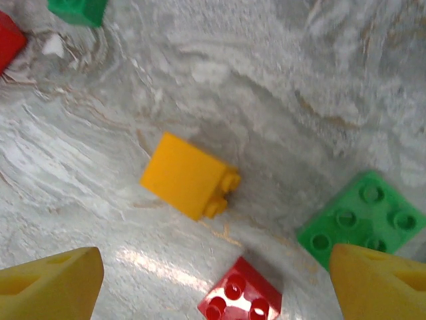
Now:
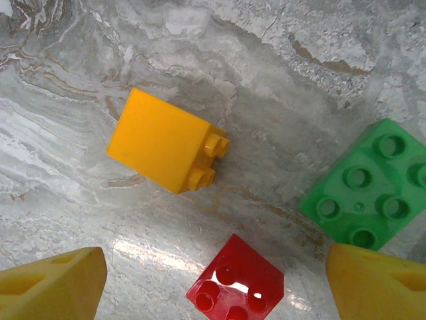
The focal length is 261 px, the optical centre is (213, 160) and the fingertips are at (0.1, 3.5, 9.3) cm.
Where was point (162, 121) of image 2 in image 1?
[188, 160]
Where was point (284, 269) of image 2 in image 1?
[282, 290]
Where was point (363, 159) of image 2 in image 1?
[350, 202]
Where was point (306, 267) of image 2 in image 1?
[301, 290]
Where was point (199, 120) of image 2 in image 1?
[218, 162]
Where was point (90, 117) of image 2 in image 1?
[122, 146]
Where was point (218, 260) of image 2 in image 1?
[226, 278]
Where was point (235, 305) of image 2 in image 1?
[239, 317]
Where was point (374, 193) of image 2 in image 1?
[358, 232]
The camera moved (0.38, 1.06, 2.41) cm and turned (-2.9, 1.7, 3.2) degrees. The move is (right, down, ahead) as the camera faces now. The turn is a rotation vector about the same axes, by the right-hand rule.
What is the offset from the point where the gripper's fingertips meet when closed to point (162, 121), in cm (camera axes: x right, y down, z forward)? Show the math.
Same point in image 1: (188, 160)
Lens distortion: small
With the camera's turn undone = (188, 160) rotated by (2.9, -1.7, -3.2) degrees = (180, 148)
Disparity in y = 148 − 121 = 27 px
Pixels from centre = 148 − 160 = -12 px
Depth = (focal length × move down − pixels from centre × move ahead) / disparity = (261 × 1.06 − (-12) × 2.41) / 27 = (276.66 − (-28.92)) / 27 = 305.58 / 27 = 11.3 cm
Right of the camera = (x − centre x) × depth / focal length = (162 − 213) × 11.3 / 261 = -2.2 cm
Down from the camera = (y − centre y) × depth / focal length = (121 − 160) × 11.3 / 261 = -1.7 cm
Offset = (right, down, depth) − fingertips = (-2.2, -1.7, 11.3) − (0.1, 3.5, 9.3) = (-2.3, -5.2, 2.0) cm
Would closing now pinch that exact spot? no
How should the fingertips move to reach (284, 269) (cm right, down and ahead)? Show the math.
Same point in image 1: (282, 290)
Lens distortion: small
With the camera's turn undone = (282, 290) rotated by (2.9, -1.7, -3.2) degrees = (279, 269)
Disparity in x = 279 − 284 = -5 px, too small to triangulate
Estimated depth ≈ 12.4 cm
Right of the camera = (x − centre x) × depth / focal length = (284 − 213) × 12.4 / 261 = 3.4 cm
Down from the camera = (y − centre y) × depth / focal length = (269 − 160) × 12.4 / 261 = 5.2 cm
Offset = (right, down, depth) − fingertips = (3.4, 5.2, 12.4) − (0.1, 3.5, 9.3) = (3.3, 1.7, 3.1) cm
Would closing now pinch that exact spot? no
